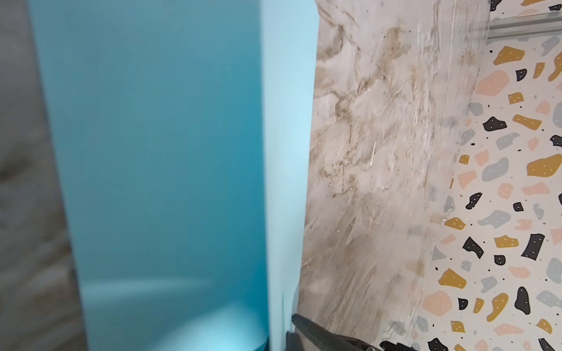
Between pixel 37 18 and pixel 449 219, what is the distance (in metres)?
0.750

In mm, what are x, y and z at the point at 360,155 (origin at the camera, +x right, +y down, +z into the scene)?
(55, -12, 189)

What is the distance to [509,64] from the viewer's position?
632 mm

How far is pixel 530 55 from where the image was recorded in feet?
2.015

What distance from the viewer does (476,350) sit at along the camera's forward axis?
0.572m

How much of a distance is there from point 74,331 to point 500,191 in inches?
29.94

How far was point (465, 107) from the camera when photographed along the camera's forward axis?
553mm

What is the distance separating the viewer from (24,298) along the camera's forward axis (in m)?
0.061

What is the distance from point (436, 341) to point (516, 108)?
53.4 centimetres

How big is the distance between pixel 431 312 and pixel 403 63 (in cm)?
62.4

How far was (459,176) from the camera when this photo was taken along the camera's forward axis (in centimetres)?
64.5

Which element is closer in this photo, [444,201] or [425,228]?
[425,228]

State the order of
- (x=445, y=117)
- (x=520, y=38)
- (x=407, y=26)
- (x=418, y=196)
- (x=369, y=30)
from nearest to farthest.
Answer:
(x=369, y=30), (x=407, y=26), (x=418, y=196), (x=445, y=117), (x=520, y=38)

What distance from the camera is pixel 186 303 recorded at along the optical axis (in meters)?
0.090

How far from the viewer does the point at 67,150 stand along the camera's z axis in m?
0.063

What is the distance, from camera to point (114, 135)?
6.9 centimetres

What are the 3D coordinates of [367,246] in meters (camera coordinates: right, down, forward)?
(0.076, 0.059, 0.236)

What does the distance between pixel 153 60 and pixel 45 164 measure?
33 mm

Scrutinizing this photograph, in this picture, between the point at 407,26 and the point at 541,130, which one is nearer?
the point at 407,26

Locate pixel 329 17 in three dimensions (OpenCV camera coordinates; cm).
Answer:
(2.3, -7.0, 13.5)

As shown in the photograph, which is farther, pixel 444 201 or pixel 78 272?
pixel 444 201

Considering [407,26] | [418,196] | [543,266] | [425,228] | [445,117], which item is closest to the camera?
[407,26]

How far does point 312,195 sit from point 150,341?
0.096 m
